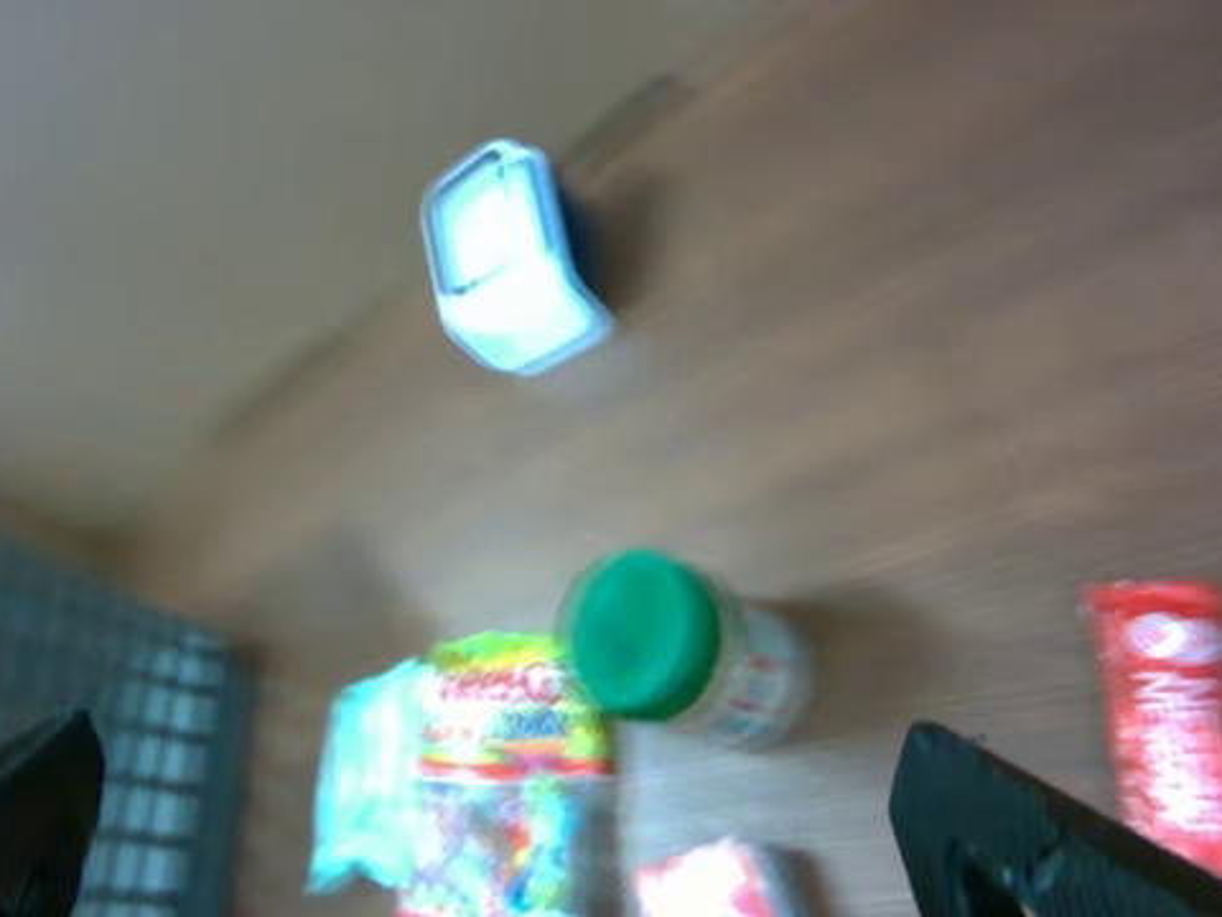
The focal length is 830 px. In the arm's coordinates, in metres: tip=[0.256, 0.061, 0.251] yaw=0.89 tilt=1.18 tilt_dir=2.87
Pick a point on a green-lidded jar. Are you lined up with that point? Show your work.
Green-lidded jar: pixel (688, 661)
Spot straight below the gripper: (1093, 914)
Offset right in the image ≈ -0.083 m
Offset up in the image ≈ 0.080 m
Image right, in the arm's axes = (cos(yaw), sin(yaw)) = (cos(0.89), sin(0.89)) = (0.629, 0.777)
Image up, in the arm's axes = (-sin(yaw), cos(yaw)) = (-0.777, 0.629)
Move = offset right × image right + offset up × image up = -0.083 × (0.629, 0.777) + 0.080 × (-0.777, 0.629) = (-0.114, -0.014) m
Target = tip + move = (0.256, 0.061) + (-0.114, -0.014) = (0.142, 0.047) m
Distance to move = √((-0.114)² + (-0.014)²) = 0.115 m
Lined up (within 0.02 m)? 0.115 ≥ 0.02, so no
